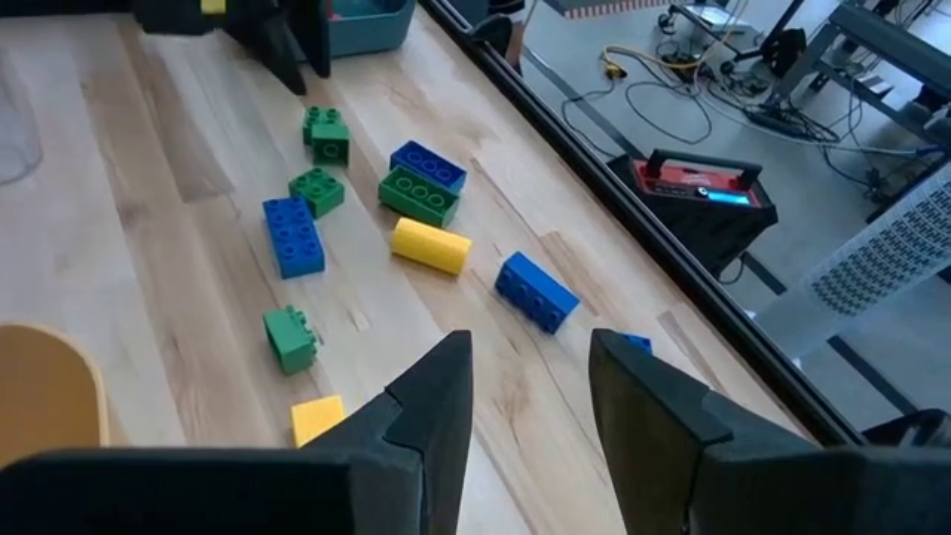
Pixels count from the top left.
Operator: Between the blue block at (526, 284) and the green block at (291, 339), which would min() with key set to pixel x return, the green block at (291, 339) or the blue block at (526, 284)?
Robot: the green block
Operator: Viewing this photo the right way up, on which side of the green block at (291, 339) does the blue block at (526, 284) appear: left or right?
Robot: right
